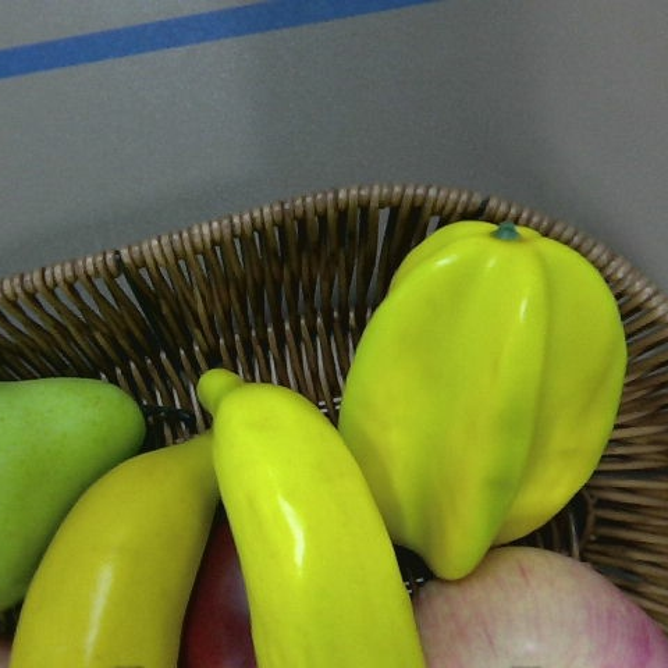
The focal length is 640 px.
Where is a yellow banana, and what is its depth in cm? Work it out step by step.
Position in the image: (105, 606)
Edge pixels: (55, 535), (196, 571)
Size in the image = √((196 − 55)² + (571 − 535)²) = 146 px
Real size ≈ 3.8 cm
Depth = focal length × real size / size in the image = 640 × 3.8 / 146 = 16.7 cm
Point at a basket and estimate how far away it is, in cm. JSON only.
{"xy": [269, 291], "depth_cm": 20.8}
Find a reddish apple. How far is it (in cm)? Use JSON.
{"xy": [535, 606], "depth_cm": 16.1}
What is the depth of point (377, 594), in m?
0.144
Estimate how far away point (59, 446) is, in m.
0.183
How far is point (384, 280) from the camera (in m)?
0.209
